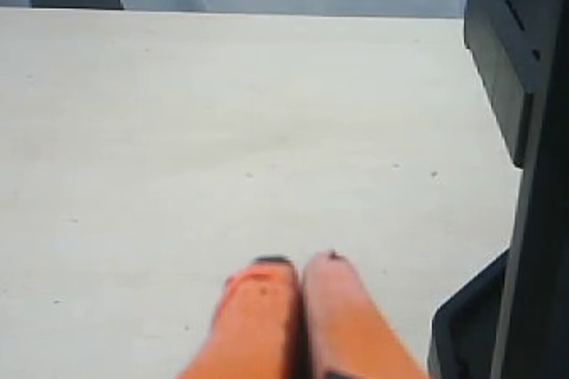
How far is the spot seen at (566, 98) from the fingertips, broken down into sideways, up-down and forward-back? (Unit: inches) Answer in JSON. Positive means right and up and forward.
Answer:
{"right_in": 2.4, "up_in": 0.2, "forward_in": 3.0}
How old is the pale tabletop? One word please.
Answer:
Unknown
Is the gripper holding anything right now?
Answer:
No, nothing visible
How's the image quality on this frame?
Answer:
It's evenly lit but soft and low-res, with little fine detail.
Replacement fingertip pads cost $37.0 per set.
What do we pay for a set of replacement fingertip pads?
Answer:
A set costs $37.0.
